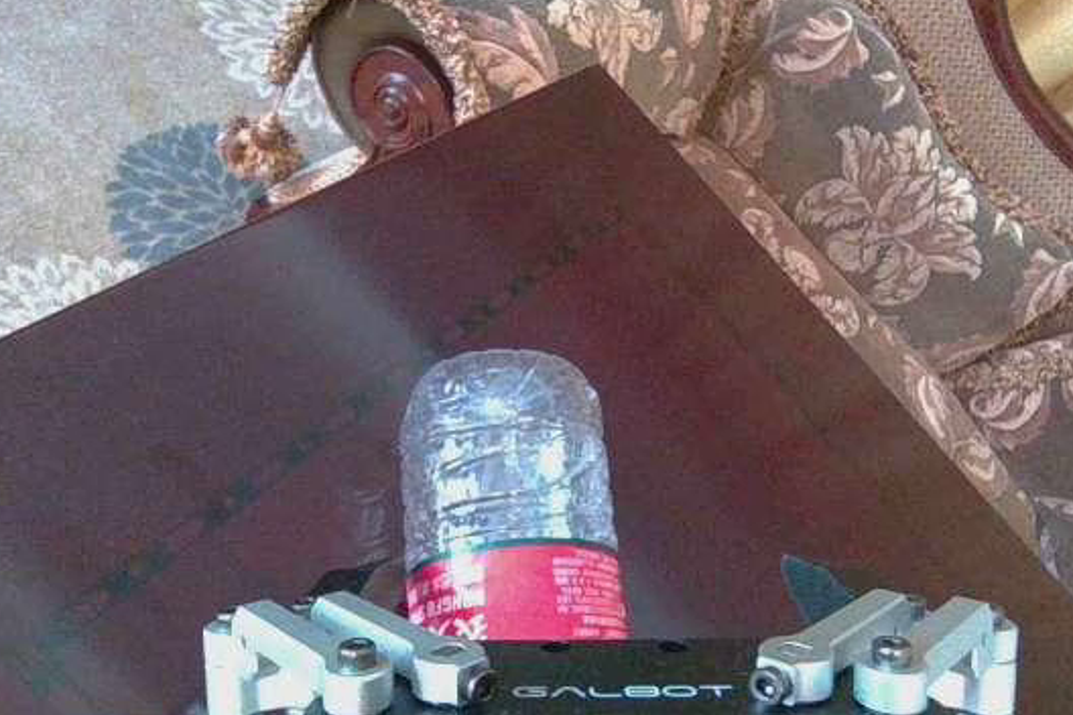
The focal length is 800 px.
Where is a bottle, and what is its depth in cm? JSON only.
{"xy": [509, 537], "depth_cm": 20.9}
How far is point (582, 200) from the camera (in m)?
0.38
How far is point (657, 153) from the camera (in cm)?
43.5
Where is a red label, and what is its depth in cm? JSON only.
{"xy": [519, 590], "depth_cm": 20.4}
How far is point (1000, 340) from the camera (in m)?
1.30
